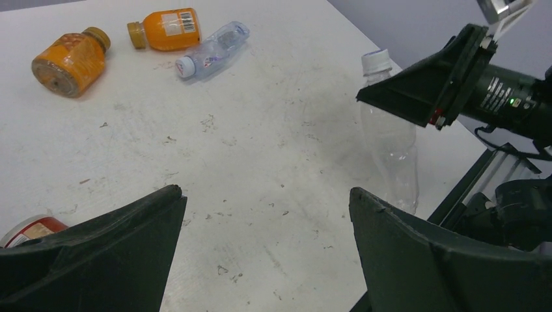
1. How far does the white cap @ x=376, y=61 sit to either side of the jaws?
0.114m to the right
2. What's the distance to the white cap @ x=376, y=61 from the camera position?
roughly 0.306m
